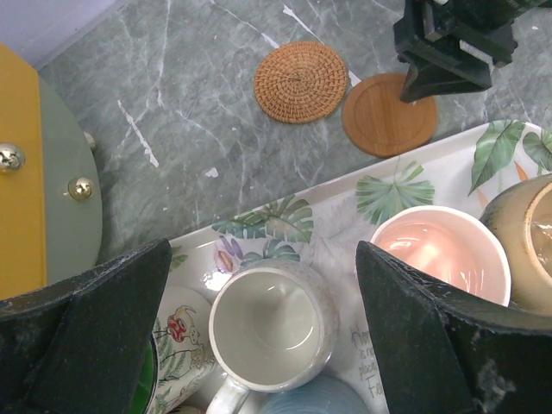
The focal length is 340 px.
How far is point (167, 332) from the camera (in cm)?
22.8
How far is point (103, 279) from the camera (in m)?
0.097
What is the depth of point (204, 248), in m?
0.335
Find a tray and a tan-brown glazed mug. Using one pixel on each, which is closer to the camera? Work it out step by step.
Tray: at (315, 226), depth ~ 31.9 cm
Tan-brown glazed mug: at (523, 204), depth ~ 21.3 cm
Depths: 21.3 < 31.9
Answer: tan-brown glazed mug
